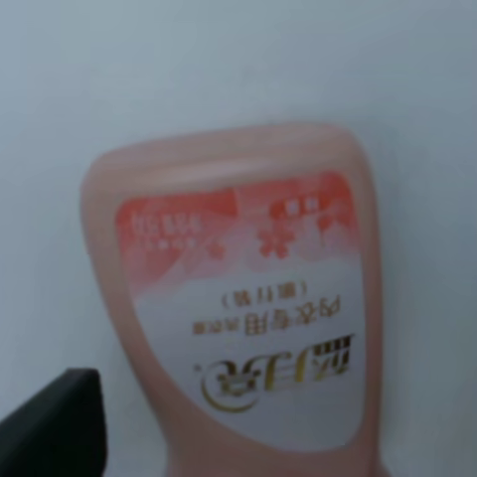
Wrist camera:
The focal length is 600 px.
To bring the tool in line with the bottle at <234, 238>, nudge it left.
